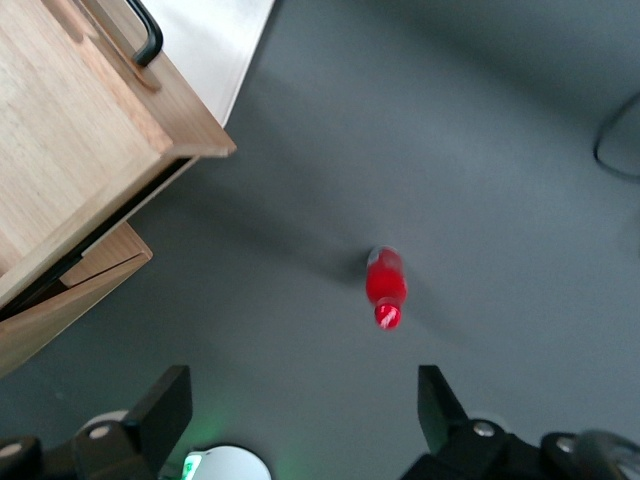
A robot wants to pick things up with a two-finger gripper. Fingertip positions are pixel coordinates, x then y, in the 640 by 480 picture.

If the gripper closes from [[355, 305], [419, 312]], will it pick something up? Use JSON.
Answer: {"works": true}

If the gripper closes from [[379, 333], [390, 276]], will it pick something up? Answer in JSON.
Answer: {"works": true}

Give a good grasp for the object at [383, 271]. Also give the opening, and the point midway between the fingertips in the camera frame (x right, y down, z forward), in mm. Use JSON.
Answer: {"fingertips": [[354, 298], [421, 305]], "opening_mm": 76, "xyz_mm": [72, 70, 441]}

